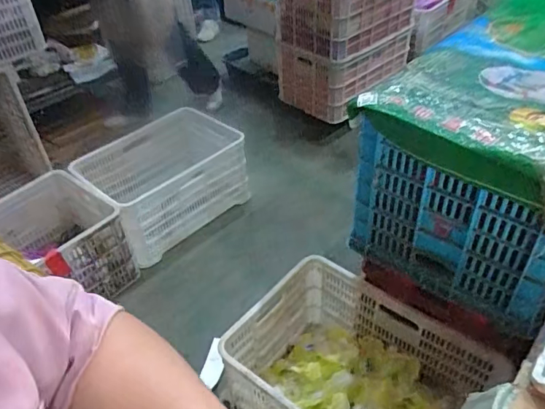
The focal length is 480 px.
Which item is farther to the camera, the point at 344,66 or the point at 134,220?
the point at 344,66

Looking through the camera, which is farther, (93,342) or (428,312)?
(428,312)

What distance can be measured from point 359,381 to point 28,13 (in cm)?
162.9

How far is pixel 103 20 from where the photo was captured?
2.142 metres

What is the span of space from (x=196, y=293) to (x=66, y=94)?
1214mm

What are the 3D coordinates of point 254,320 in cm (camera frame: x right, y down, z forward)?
(-4.4, 28.9, 120.0)

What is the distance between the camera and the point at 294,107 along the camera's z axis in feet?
7.901

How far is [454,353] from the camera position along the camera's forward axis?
1168 mm

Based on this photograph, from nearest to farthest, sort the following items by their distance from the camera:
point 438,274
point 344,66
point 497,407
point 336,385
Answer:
point 497,407
point 438,274
point 336,385
point 344,66

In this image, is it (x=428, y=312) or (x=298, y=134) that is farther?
(x=298, y=134)

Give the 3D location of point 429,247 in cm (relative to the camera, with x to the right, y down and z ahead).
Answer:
(34.7, 9.5, 106.5)

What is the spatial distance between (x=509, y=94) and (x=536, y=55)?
25.1 centimetres

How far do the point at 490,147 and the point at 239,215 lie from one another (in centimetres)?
123.3

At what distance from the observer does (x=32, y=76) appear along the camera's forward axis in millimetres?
2242

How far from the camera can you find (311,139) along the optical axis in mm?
2358

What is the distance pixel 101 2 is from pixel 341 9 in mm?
1051

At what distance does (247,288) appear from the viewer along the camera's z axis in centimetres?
179.6

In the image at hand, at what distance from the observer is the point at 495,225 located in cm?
91.9

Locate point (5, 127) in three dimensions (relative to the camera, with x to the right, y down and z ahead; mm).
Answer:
(-1018, -294, 1832)

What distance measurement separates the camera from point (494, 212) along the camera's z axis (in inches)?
35.64

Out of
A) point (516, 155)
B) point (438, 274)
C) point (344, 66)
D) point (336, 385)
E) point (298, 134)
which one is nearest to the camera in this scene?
point (516, 155)

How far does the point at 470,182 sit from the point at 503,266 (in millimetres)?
197

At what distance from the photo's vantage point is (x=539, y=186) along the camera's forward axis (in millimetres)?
779
